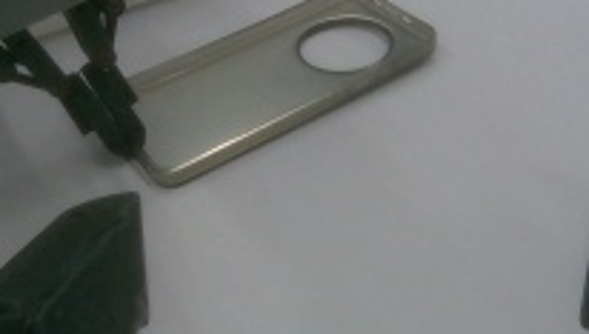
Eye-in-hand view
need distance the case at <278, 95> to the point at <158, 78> 6.6cm.
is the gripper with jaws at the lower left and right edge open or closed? it looks open, with its jaws spread well apart.
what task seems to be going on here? handling a clear phone case
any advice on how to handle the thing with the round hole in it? hold it gently by the rim so it doesn't bend or get scratched.
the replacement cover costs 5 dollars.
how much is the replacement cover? 5 dollars
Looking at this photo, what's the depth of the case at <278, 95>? 31.7cm.
